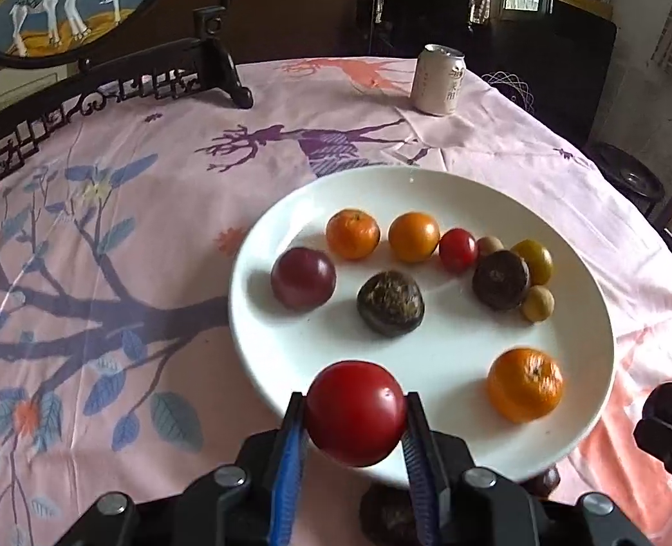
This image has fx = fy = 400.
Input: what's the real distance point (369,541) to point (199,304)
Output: 18.1 centimeters.
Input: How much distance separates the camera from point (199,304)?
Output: 25.6 centimeters.
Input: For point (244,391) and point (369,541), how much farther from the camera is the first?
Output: 5.4 centimeters.
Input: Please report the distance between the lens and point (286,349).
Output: 22.8 centimeters.
